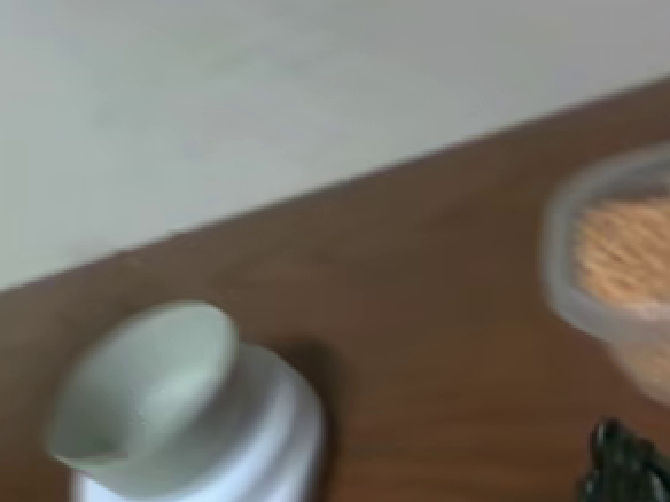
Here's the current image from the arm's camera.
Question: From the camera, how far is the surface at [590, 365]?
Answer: 39.1 centimetres

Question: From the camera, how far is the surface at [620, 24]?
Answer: 55.8 centimetres

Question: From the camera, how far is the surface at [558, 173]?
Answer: 53.2 centimetres

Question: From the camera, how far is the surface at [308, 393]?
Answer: 42.1 centimetres

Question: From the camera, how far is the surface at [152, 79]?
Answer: 64.7 centimetres

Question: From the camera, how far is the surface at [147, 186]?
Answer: 72.1 centimetres

